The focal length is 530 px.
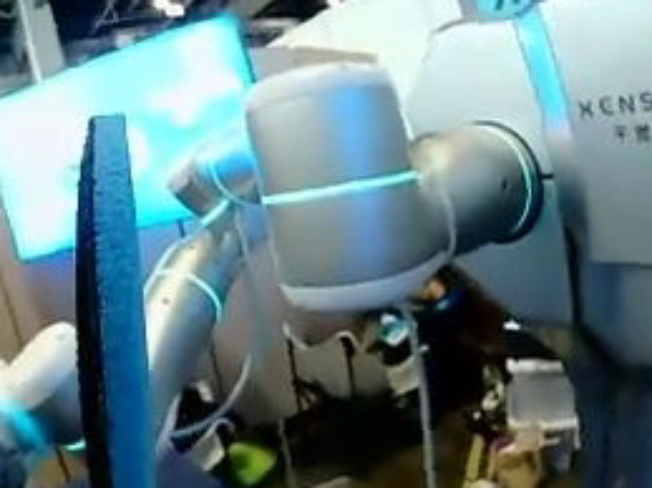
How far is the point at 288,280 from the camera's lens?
0.396 metres

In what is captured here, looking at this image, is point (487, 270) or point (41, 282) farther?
point (41, 282)

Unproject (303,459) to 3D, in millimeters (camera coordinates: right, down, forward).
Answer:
(-69, 975, 2313)

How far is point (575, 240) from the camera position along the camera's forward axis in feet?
1.663

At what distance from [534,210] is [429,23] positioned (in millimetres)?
2640

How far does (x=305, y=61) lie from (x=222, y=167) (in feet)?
7.235

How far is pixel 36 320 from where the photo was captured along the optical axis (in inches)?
79.17

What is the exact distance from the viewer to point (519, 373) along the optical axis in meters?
1.838

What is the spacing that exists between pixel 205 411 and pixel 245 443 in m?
0.490

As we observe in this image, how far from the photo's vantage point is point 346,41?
3424mm

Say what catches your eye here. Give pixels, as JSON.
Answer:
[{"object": "insole", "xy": [114, 333]}]

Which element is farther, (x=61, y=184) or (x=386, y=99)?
(x=61, y=184)

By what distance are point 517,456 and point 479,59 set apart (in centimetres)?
156.3

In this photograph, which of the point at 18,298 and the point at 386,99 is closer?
the point at 386,99

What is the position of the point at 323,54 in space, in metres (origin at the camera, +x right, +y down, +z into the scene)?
(0.039, -1.020, 2.774)

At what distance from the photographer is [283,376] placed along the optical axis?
93.73 inches

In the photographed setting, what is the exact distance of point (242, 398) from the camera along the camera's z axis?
234.1cm

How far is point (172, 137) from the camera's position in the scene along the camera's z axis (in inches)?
67.97
